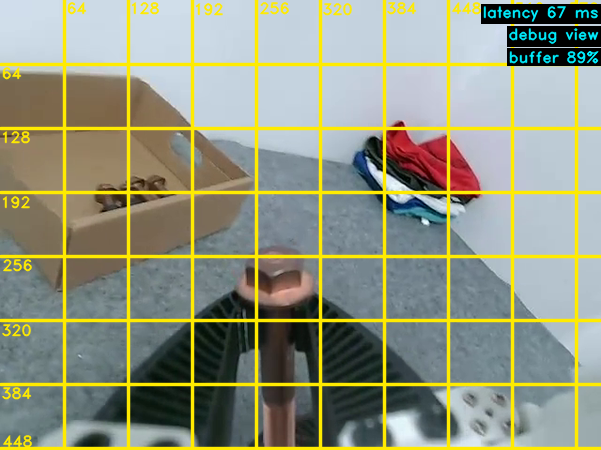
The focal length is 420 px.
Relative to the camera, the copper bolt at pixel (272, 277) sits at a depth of 11.4 centimetres.
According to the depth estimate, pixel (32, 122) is 40.6 centimetres from the camera.
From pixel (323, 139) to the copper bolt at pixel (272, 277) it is 60.6 centimetres.
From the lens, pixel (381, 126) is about 74.4 centimetres away.
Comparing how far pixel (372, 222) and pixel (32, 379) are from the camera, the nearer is pixel (32, 379).
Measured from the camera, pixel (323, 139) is 69.7 centimetres away.
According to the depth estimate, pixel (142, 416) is 8.2 centimetres from the camera.
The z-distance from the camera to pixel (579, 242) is 61.5 centimetres.
